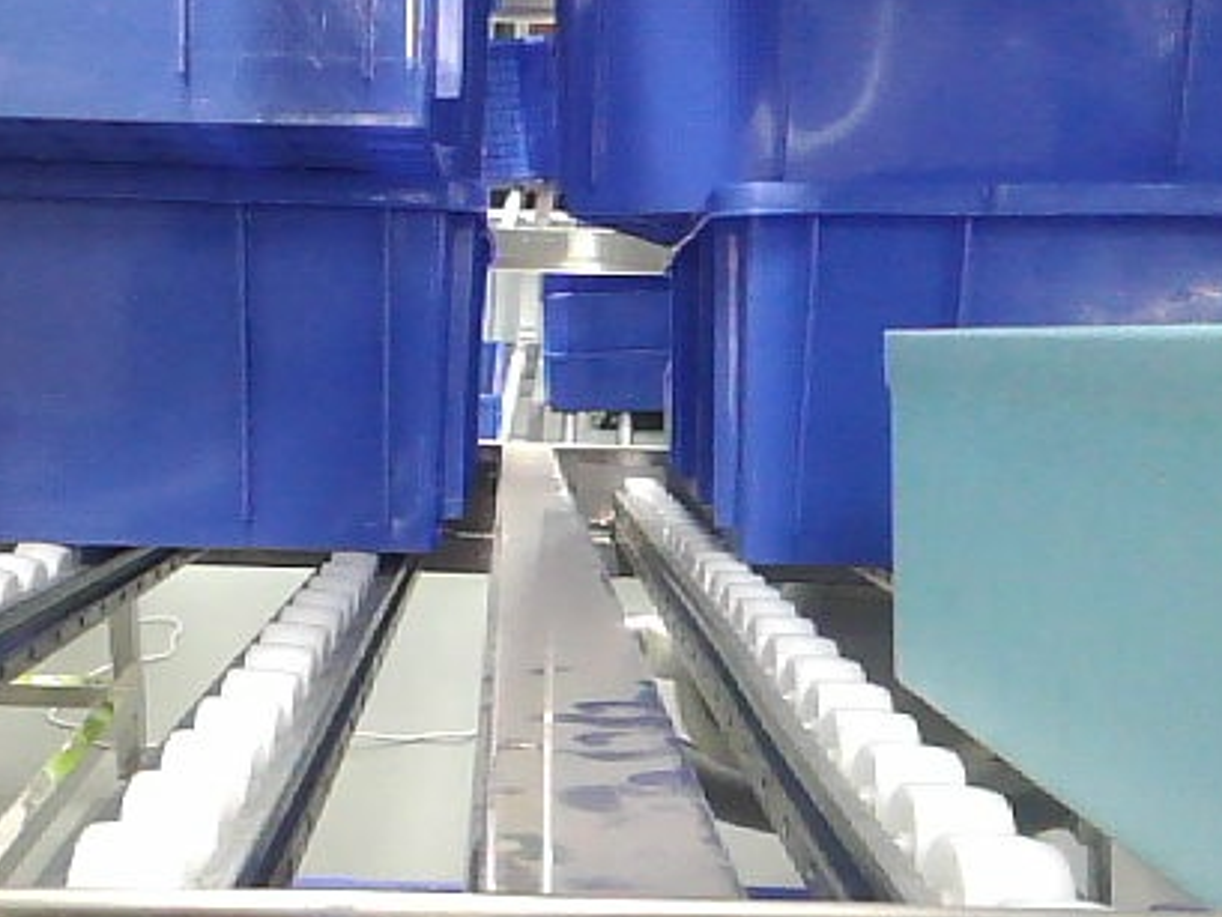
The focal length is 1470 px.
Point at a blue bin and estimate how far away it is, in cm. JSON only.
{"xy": [7, 350], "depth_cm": 67.8}
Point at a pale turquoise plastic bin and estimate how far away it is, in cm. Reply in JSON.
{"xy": [1175, 536], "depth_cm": 29.3}
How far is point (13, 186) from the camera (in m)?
0.649
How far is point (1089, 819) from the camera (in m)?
0.343
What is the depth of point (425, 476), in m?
0.701
